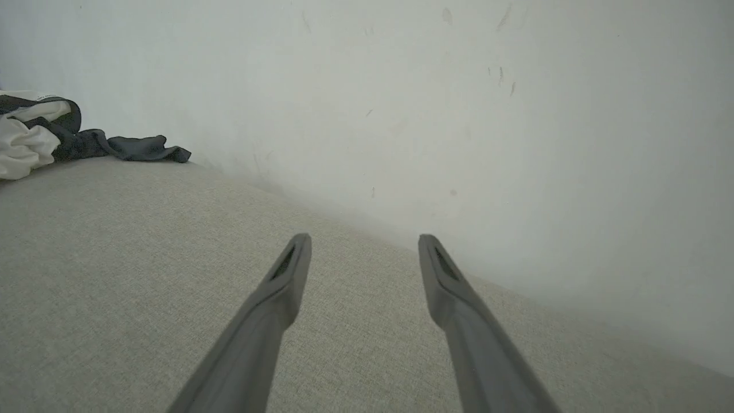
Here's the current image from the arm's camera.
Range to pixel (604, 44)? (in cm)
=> 27.2 cm
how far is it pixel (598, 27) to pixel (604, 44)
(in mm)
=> 18 mm
